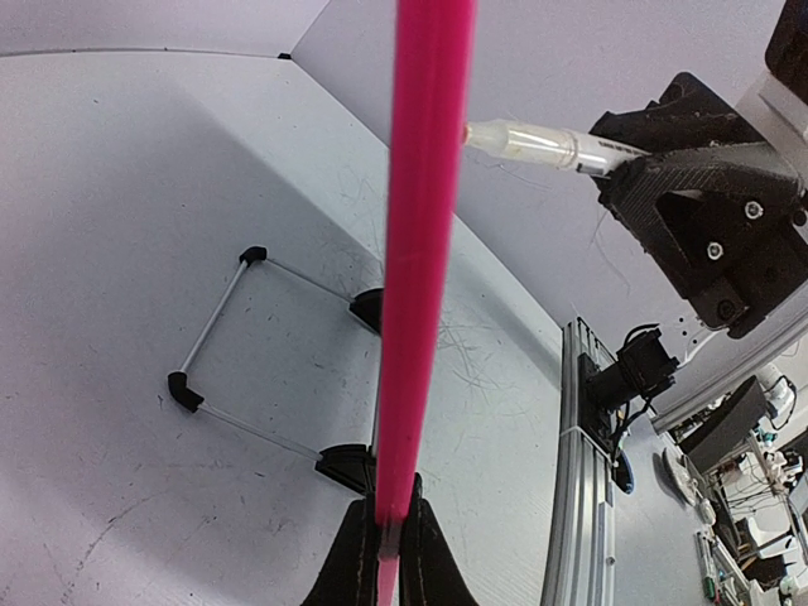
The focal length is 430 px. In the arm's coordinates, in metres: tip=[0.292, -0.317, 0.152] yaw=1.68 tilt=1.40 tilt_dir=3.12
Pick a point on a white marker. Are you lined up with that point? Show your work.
White marker: at (564, 150)
Where the gripper would land, going straight down: (209, 586)
Error right in the image: about -0.013 m (measured in the arm's xy plane; from this camera angle, the point appears right of the landing spot)
Error up in the image: about 0.047 m
Image right, in the arm's axes = (cos(yaw), sin(yaw)) = (cos(1.68), sin(1.68)) = (-0.109, 0.994)
Image up, in the arm's axes = (-sin(yaw), cos(yaw)) = (-0.994, -0.109)
Move = error right * image right + error up * image up = -0.013 * (-0.109, 0.994) + 0.047 * (-0.994, -0.109) = (-0.045, -0.018) m
Goal = tip + move = (0.292, -0.317) + (-0.045, -0.018) = (0.247, -0.335) m
Length of the move = sqrt((-0.045)^2 + (-0.018)^2) = 0.048 m
Lined up (within 0.02 m)? 0.048 >= 0.02, so no
